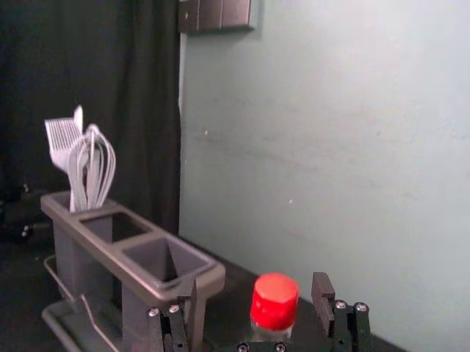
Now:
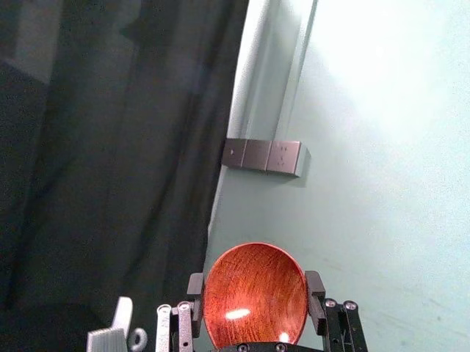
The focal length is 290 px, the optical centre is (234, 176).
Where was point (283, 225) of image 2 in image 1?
[245, 82]
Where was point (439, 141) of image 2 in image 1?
out of view
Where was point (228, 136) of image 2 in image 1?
[181, 0]
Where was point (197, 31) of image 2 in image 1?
out of view
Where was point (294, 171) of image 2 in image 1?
[248, 21]
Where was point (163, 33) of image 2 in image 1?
out of view
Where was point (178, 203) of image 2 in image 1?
[143, 79]
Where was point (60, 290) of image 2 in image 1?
[51, 170]
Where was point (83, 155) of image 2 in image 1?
[28, 32]
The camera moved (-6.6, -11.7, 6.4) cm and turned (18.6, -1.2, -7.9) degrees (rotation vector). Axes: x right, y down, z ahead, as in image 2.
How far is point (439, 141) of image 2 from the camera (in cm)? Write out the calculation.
In image 1: out of view, so can't triangulate
Depth ~ 58.1 cm
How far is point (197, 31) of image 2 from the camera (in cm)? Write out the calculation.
In image 1: out of view, so can't triangulate
Depth ~ 86.0 cm
